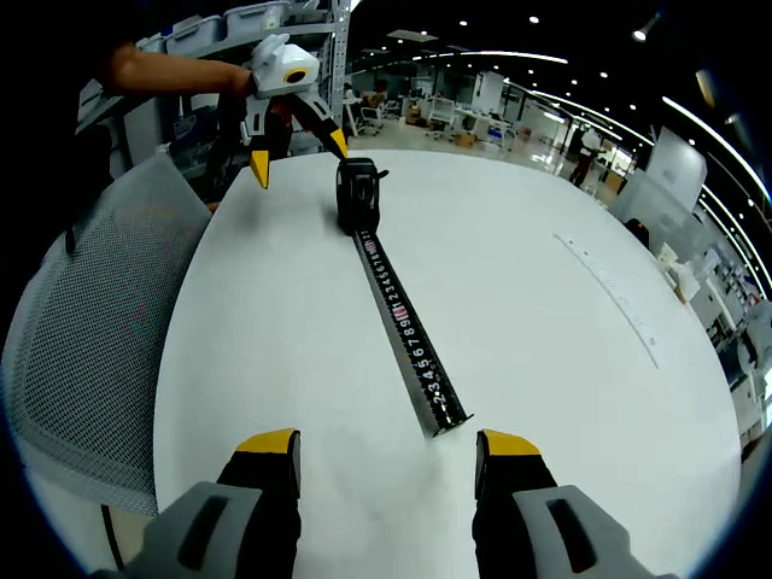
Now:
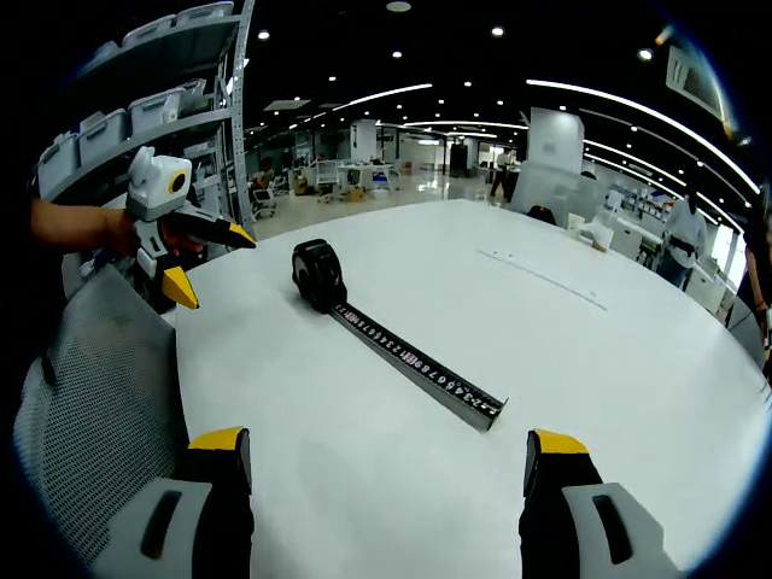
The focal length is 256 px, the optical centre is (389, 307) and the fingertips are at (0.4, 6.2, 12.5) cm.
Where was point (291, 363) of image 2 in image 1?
[289, 274]
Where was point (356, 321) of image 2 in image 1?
[372, 252]
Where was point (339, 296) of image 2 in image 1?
[370, 222]
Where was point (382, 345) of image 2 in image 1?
[382, 287]
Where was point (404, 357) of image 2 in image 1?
[395, 309]
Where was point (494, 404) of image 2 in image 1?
[456, 411]
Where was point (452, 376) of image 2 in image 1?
[431, 354]
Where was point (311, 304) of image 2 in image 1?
[339, 221]
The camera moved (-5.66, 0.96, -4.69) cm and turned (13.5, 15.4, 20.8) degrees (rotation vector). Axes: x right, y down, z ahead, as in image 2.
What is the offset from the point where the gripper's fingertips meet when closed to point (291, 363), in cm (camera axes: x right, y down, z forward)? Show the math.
In image 1: (289, 274)
Lens distortion: small
With the camera's turn undone = (289, 274) rotated by (-13.5, -15.4, -20.8) degrees = (202, 392)
Parallax in x = 202 − 291 = -89 px
Pixels from centre = 202 − 389 = -187 px
Depth = (focal length × move right − pixels from centre × move ahead) / parallax = (256 × (-5.66) − (-187) × (-4.69)) / (-89) = (-1448.96 − 877.03) / (-89) = -2325.99 / (-89) = 26.1 cm
Right of the camera ≈ -10.8 cm
Down from the camera ≈ 6.1 cm
From the fingertips = (right, down, depth) − fingertips = (-10.8, 6.1, 26.1) − (0.4, 6.2, 12.5) = (-11.2, -0.1, 13.6) cm
Is that point where the fingertips would close? no
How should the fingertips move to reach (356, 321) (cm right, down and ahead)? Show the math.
In image 1: (372, 252)
Lens distortion: small
With the camera's turn undone = (372, 252) rotated by (-13.5, -15.4, -20.8) degrees = (294, 334)
Parallax in x = 294 − 356 = -62 px
Pixels from centre = 294 − 389 = -95 px
Depth = (focal length × move right − pixels from centre × move ahead) / parallax = (256 × (-5.66) − (-95) × (-4.69)) / (-62) = (-1448.96 − 445.55) / (-62) = -1894.51 / (-62) = 30.6 cm
Right of the camera = (x − centre x) × depth / focal length = (356 − 389) × 30.6 / 256 = -3.9 cm
Down from the camera = (y − centre y) × depth / focal length = (321 − 307) × 30.6 / 256 = 1.7 cm
From the fingertips = (right, down, depth) − fingertips = (-3.9, 1.7, 30.6) − (0.4, 6.2, 12.5) = (-4.3, -4.5, 18.1) cm
Is that point where the fingertips would close? no
